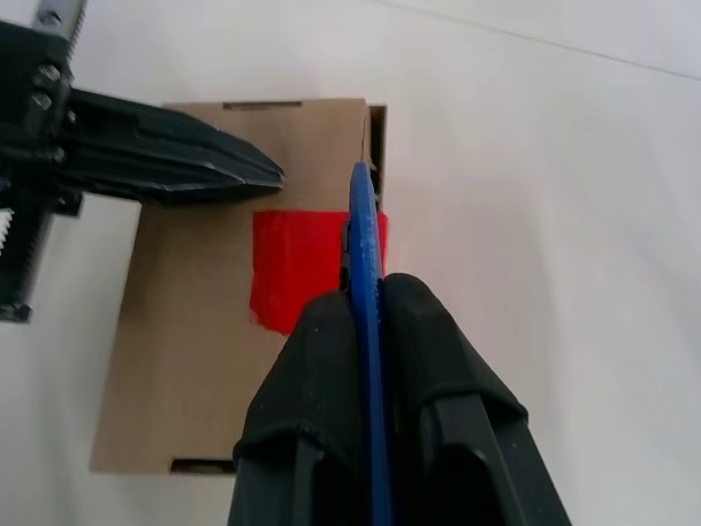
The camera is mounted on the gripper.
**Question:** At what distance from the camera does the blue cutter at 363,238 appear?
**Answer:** Around 95 mm

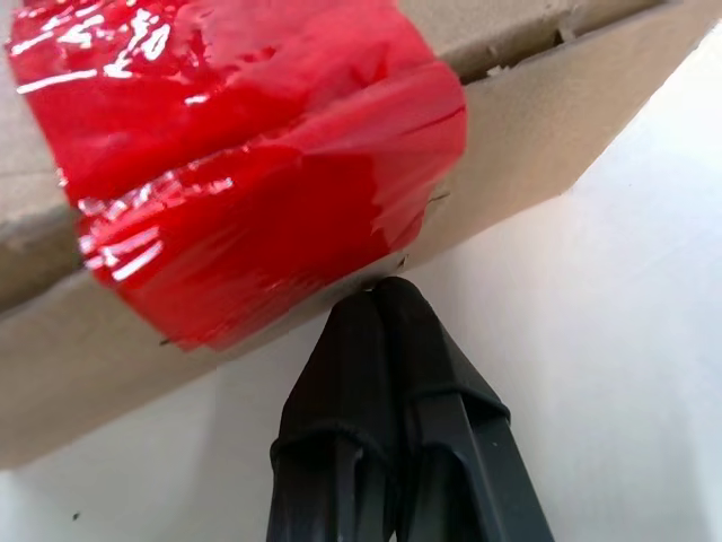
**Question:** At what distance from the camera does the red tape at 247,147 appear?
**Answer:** Around 52 mm

